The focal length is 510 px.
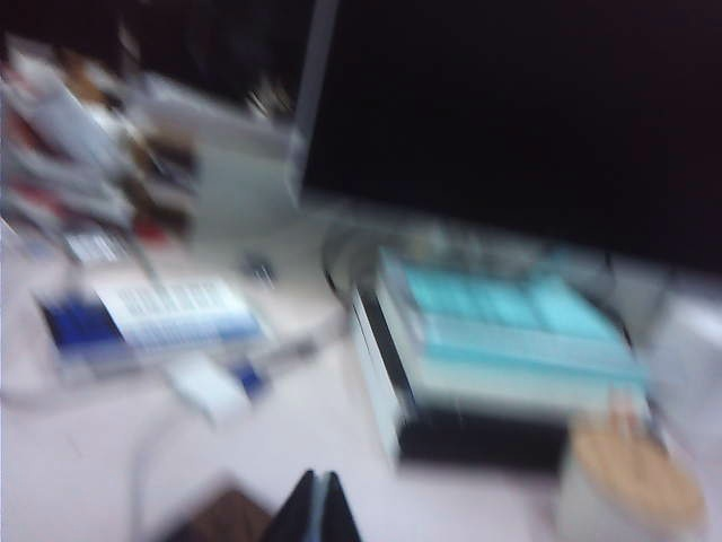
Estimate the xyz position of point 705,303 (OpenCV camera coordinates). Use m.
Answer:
(0.438, 0.040, 0.674)

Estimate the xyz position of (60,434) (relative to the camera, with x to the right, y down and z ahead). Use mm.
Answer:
(-228, 119, 379)

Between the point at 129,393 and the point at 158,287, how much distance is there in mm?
188

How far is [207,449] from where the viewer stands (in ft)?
1.323

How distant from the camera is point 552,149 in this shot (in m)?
0.454

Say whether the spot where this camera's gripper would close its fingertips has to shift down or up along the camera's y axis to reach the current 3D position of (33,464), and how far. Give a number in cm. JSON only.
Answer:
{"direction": "down", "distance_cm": 9.3}

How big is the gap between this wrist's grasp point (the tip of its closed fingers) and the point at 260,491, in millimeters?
322

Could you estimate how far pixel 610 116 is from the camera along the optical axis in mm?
449

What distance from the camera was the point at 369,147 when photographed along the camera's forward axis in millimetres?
427

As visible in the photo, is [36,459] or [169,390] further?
[169,390]

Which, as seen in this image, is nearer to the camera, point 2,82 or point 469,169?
point 469,169

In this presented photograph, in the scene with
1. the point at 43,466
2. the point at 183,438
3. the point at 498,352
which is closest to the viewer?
the point at 43,466

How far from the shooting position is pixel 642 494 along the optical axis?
371 mm

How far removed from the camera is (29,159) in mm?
657

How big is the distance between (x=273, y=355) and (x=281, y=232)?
0.633ft

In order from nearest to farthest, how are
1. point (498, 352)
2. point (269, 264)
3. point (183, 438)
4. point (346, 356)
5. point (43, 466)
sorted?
point (43, 466) < point (183, 438) < point (498, 352) < point (346, 356) < point (269, 264)

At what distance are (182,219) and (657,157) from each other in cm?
58.7

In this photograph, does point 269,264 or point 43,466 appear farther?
point 269,264

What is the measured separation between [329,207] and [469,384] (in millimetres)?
206

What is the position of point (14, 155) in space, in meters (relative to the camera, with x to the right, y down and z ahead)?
(-0.442, -0.145, 0.636)

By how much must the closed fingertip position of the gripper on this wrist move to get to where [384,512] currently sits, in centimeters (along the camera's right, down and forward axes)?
(2.0, 14.7, 30.1)

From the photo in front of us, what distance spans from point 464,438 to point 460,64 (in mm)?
315

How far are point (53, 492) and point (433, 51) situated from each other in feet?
1.355

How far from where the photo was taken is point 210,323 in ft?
1.705

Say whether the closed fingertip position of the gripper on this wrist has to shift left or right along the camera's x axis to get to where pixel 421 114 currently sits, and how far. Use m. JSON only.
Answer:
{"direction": "right", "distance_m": 0.051}

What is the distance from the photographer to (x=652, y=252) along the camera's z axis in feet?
1.704

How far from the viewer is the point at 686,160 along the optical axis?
0.479m
